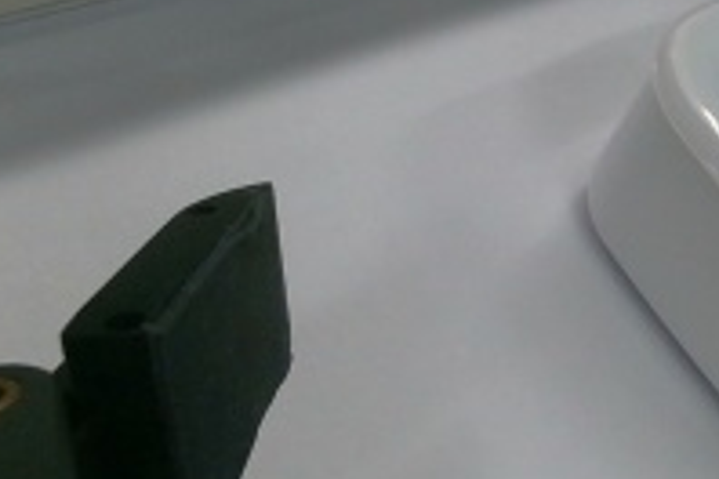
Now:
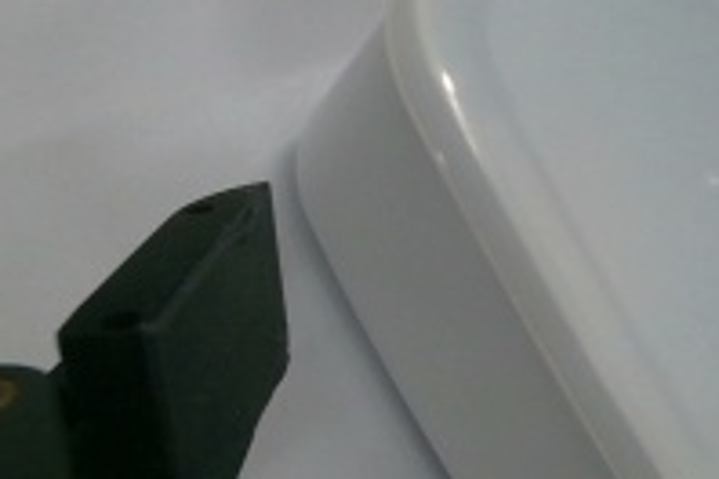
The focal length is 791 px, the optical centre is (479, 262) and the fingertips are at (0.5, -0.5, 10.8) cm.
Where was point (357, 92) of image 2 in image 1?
[633, 137]
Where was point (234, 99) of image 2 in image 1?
[534, 167]
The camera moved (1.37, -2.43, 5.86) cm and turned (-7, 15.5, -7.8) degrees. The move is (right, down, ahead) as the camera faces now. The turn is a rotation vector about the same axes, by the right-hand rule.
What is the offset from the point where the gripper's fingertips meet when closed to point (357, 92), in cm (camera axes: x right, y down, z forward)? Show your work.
In image 1: (633, 137)
Lens distortion: small
With the camera's turn undone = (633, 137) rotated by (7, -15.5, 7.8) degrees = (441, 46)
Disparity in x = 441 - 357 = 84 px
Pixels from centre = 441 - 479 = -38 px
Depth = (focal length * move right - pixels from centre * move ahead) / disparity = (791 * 1.37 - (-38) * 5.86) / 84 = (1083.67 - (-222.68)) / 84 = 1306.35 / 84 = 15.6 cm
Right of the camera = (x - centre x) * depth / focal length = (357 - 479) * 15.6 / 791 = -2.4 cm
Down from the camera = (y - centre y) * depth / focal length = (92 - 262) * 15.6 / 791 = -3.4 cm
Offset = (right, down, depth) - fingertips = (-2.4, -3.4, 15.6) - (0.5, -0.5, 10.8) = (-2.9, -2.9, 4.8) cm
Between the fingers? no
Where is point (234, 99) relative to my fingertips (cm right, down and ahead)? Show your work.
In image 1: (534, 167)
Lens distortion: small
With the camera's turn undone = (534, 167) rotated by (7, -15.5, 7.8) degrees = (337, 58)
Disparity in x = 337 - 234 = 103 px
Pixels from centre = 337 - 479 = -142 px
Depth = (focal length * move right - pixels from centre * move ahead) / disparity = (791 * 1.37 - (-142) * 5.86) / 103 = (1083.67 - (-832.12)) / 103 = 1915.79 / 103 = 18.6 cm
Right of the camera = (x - centre x) * depth / focal length = (234 - 479) * 18.6 / 791 = -5.8 cm
Down from the camera = (y - centre y) * depth / focal length = (99 - 262) * 18.6 / 791 = -3.8 cm
Offset = (right, down, depth) - fingertips = (-5.8, -3.8, 18.6) - (0.5, -0.5, 10.8) = (-6.3, -3.3, 7.8) cm
Between the fingers? no
